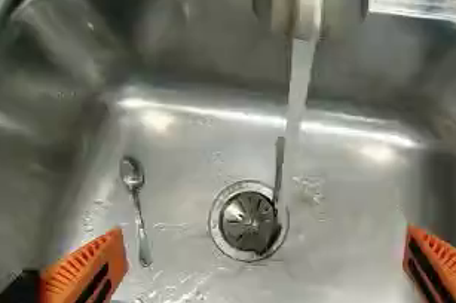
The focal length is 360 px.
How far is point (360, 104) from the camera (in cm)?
49.1
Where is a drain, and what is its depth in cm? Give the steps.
Pixel: (245, 229)
Edge pixels: (224, 190), (270, 254)
Size in pixels = √((270 − 224)² + (254 − 190)²) = 79 px
Physical size ≈ 11.3 cm
Depth = focal length × physical size ÷ size in pixels = 360 × 11.3 ÷ 79 = 51.5 cm
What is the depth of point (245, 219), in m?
0.52
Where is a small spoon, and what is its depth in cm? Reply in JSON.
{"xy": [131, 170], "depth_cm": 51.9}
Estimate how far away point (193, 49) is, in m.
0.45
